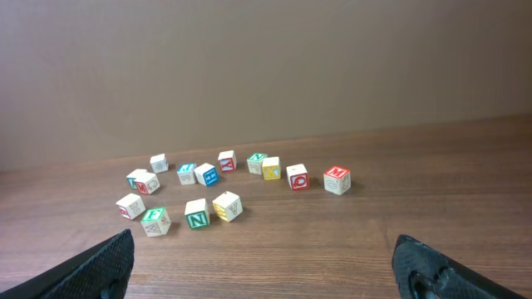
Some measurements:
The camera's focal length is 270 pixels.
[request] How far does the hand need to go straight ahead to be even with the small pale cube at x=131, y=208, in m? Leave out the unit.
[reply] 0.29
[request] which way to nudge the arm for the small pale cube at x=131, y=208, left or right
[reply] left
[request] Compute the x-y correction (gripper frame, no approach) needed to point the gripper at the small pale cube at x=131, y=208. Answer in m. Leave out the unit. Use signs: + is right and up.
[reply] -0.22, -0.20
